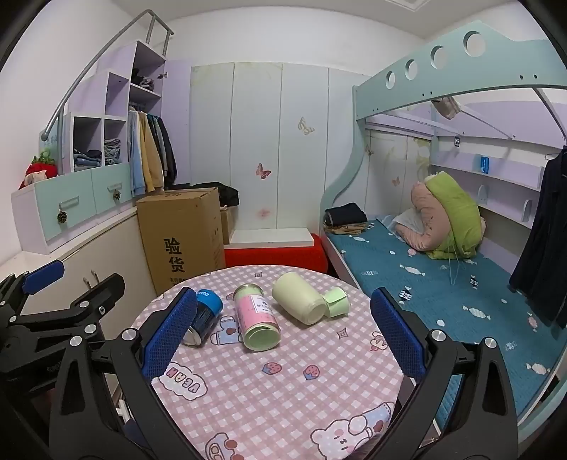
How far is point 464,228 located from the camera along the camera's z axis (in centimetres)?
108.7

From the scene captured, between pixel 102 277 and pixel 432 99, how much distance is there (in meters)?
1.744

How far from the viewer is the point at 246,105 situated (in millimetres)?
1557

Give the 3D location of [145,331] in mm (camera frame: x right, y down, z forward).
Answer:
(-56, 42, 68)

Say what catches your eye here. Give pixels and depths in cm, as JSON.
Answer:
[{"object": "blue sheet", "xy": [443, 283], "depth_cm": 94.8}, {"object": "tall cardboard box", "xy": [181, 234], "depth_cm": 111.3}, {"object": "pink checked cloth", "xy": [284, 407], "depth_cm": 23.9}, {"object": "pale green cup", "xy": [301, 303], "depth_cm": 40.4}]

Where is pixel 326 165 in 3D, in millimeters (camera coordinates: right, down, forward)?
(361, -534, 1772)

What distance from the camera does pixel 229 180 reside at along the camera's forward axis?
5.753 feet

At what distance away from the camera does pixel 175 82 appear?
1.346 meters

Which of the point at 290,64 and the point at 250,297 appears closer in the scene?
the point at 250,297

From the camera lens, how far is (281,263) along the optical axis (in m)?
1.582

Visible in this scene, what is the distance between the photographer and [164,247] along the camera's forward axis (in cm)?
113.5

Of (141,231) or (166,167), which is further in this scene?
(166,167)

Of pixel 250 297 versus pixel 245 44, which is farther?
pixel 245 44

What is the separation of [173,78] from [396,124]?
1982 mm

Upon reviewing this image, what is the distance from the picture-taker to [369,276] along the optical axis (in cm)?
109.4

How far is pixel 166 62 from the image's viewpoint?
1244 millimetres

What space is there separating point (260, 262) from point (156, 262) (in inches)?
28.91

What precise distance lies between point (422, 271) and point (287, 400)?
1.189 metres
